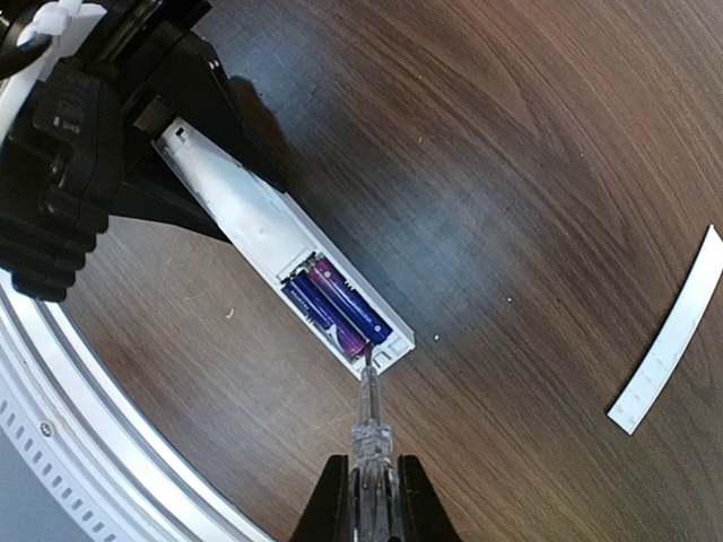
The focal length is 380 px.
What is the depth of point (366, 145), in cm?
18.4
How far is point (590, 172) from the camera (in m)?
0.188
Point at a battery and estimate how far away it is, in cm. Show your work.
Pixel: (328, 279)
Edge pixels: (312, 264), (385, 338)
Size in the image = √((385 - 312)² + (338 - 264)²) = 104 px
Real size ≈ 4.3 cm
Distance from the camera = focal length · real size / size in the image = 380 · 4.3 / 104 = 15.7 cm
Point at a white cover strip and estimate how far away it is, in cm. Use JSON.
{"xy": [630, 407], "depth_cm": 19.0}
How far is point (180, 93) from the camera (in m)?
0.111
